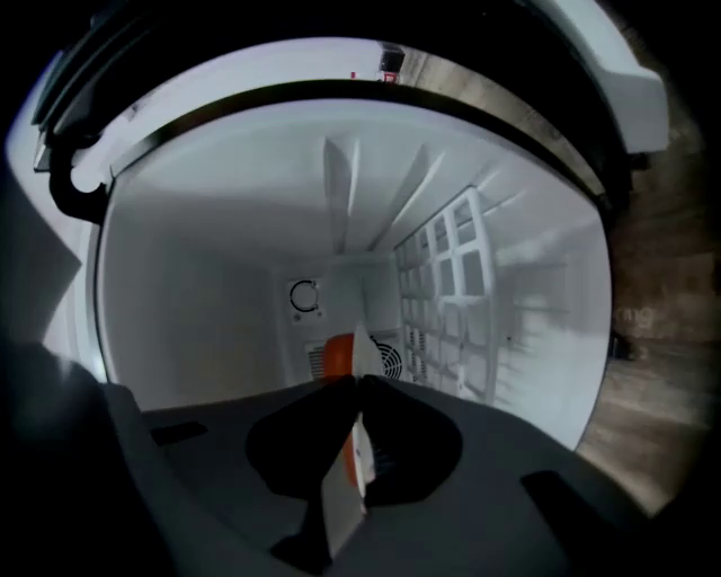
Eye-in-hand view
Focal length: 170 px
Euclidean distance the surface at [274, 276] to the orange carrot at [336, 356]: 6 inches
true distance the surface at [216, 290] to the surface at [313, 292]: 5 inches
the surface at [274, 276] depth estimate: 9 inches
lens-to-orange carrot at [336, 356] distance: 5 inches
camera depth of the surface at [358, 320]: 9 inches
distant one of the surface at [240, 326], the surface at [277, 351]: The surface at [277, 351]
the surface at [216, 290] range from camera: 5 inches
